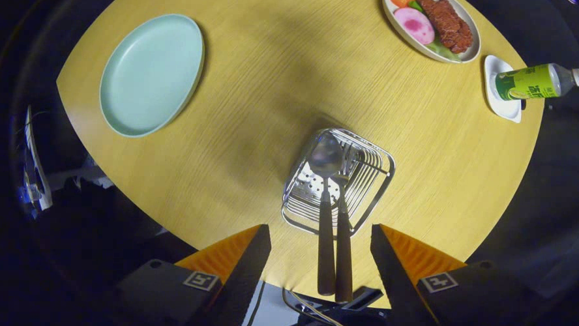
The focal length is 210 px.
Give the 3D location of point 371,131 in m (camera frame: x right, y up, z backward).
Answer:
(0.105, 0.047, -0.259)

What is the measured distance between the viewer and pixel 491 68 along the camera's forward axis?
8.66 inches

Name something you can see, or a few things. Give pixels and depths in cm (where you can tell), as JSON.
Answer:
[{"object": "plain light-green round plate", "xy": [152, 74], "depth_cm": 25.0}, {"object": "fork", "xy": [343, 256]}, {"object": "silver wire cutlery holder", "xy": [370, 184]}, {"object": "green-labelled plastic bottle", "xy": [534, 83]}, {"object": "oval white plate", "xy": [395, 19], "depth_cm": 20.7}, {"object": "small white dish", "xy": [501, 103], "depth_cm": 23.1}]

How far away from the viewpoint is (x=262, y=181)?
10.63 inches

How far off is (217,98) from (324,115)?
0.470ft

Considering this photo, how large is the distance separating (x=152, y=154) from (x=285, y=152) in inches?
7.80

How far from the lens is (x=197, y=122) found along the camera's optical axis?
26.4 centimetres

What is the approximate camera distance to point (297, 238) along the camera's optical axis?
10.95 inches

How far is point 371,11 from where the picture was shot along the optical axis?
23.5 centimetres

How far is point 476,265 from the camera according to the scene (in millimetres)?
58

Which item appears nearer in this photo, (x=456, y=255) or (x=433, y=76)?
(x=433, y=76)

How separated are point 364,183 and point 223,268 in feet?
0.699

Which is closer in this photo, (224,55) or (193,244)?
(224,55)

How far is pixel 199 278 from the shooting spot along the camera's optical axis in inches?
2.99

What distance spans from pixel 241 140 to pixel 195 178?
89 millimetres

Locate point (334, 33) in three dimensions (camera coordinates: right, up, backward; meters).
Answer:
(0.055, 0.209, -0.245)

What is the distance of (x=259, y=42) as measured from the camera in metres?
0.249
